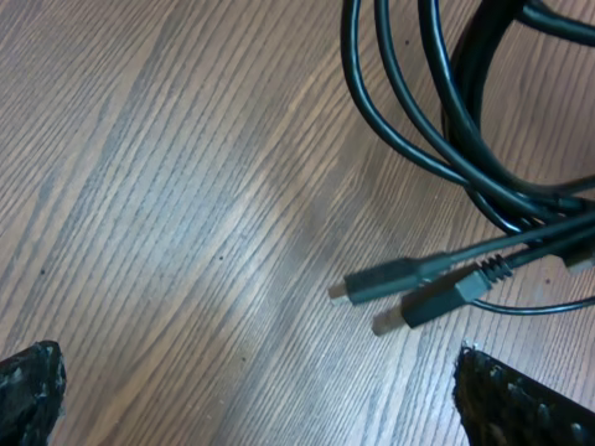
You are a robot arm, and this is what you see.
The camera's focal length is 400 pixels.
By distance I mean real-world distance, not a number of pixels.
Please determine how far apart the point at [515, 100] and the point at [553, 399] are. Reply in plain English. The estimated distance from the point at [553, 399] to the point at [515, 100] is 36.6cm.
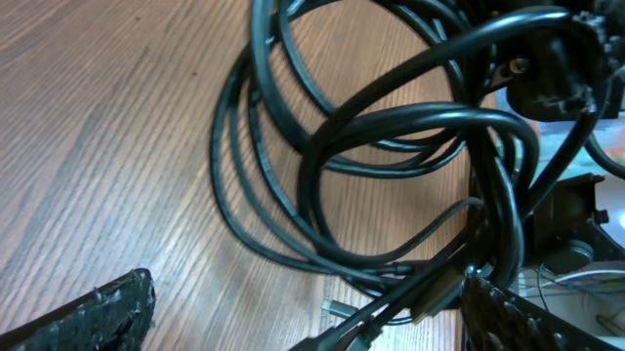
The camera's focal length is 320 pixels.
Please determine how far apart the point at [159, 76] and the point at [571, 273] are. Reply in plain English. The estimated distance from the point at [571, 273] to the point at [159, 76] is 51.8cm.
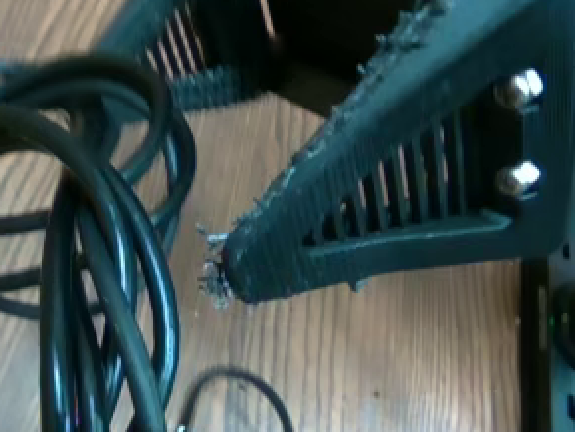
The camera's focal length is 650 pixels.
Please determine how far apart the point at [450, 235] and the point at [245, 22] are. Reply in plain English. The estimated distance from the point at [245, 22] to the point at [450, 235] is 11.6cm.
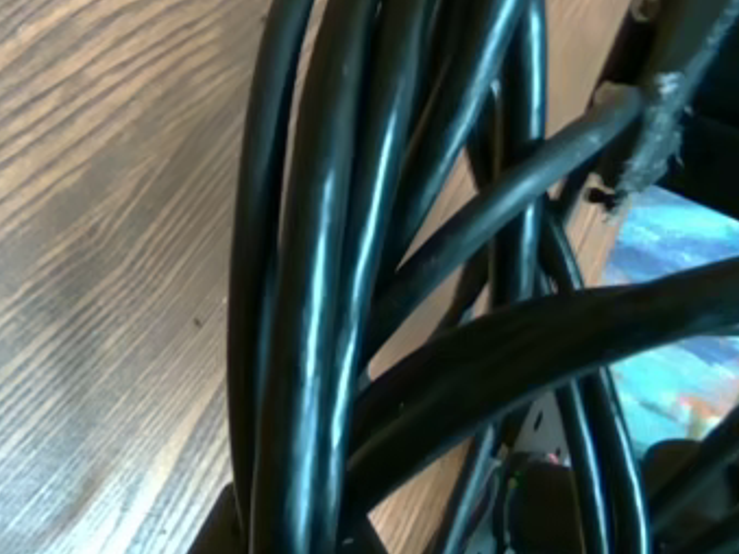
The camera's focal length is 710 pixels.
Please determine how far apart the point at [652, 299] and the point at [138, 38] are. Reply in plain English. The estimated distance from the point at [138, 38] to the point at [652, 299] is 26.1cm.
